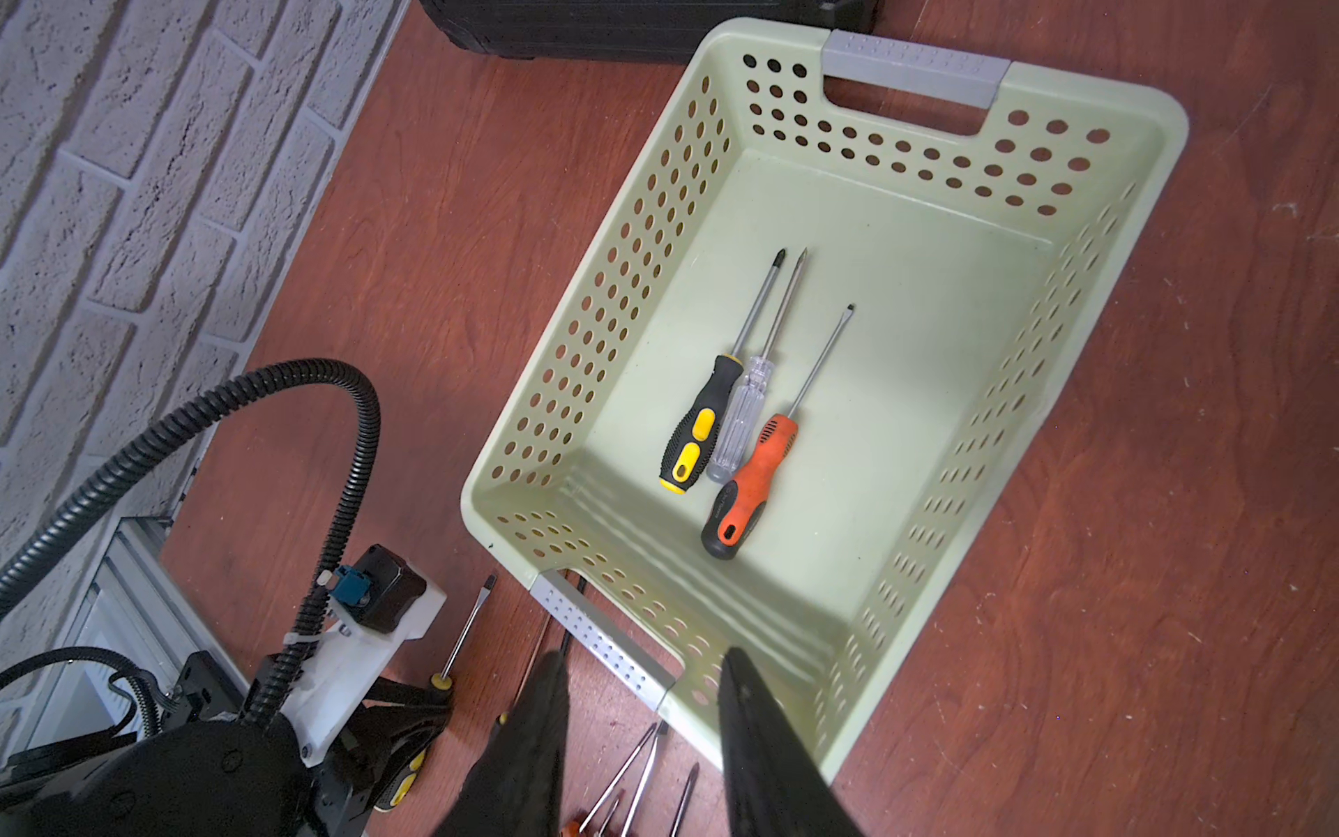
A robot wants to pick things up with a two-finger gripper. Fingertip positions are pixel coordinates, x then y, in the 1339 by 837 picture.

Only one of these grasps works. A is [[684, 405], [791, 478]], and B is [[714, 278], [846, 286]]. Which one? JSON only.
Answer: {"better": "A", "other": "off_balance"}

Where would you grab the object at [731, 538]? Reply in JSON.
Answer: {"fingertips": [[666, 432], [806, 458]]}

